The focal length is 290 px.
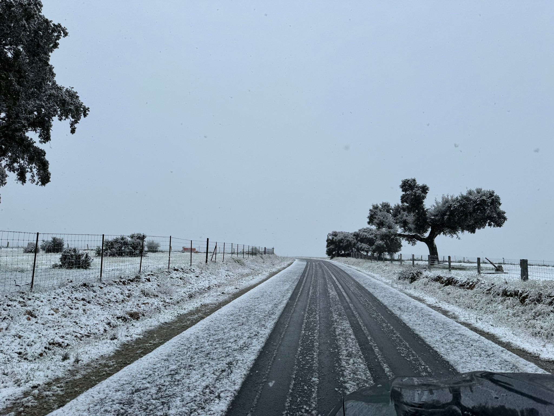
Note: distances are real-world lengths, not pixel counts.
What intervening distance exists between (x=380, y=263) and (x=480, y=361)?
25.9 metres

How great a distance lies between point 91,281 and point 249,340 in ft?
20.6

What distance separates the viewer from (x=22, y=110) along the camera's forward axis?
42.3 ft

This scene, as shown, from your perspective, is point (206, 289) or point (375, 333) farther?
point (206, 289)

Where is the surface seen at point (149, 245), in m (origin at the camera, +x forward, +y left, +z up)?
(33.66, 14.92, -4.38)

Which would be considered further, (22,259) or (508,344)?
(22,259)

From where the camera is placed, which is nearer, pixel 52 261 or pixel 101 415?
pixel 101 415

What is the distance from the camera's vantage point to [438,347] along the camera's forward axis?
223 inches

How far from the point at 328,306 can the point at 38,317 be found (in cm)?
776

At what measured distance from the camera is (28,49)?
12.5m

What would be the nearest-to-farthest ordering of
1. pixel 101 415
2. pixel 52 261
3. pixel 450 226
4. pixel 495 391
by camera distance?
pixel 495 391, pixel 101 415, pixel 52 261, pixel 450 226

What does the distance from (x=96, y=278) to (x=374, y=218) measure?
110ft

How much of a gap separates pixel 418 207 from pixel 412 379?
111 ft

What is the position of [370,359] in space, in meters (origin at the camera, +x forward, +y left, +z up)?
(4.91, -1.60, -2.59)

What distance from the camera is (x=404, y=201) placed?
3316cm

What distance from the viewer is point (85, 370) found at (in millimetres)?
4875

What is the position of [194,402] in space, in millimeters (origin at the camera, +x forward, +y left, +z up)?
(3643, 1046, -2458)

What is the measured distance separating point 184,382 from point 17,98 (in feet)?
47.6

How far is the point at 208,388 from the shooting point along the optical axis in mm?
3990

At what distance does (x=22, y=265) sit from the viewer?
1467cm

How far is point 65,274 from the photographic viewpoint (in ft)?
38.6

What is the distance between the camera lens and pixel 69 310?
7.30 meters

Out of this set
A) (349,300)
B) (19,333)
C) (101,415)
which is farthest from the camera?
(349,300)
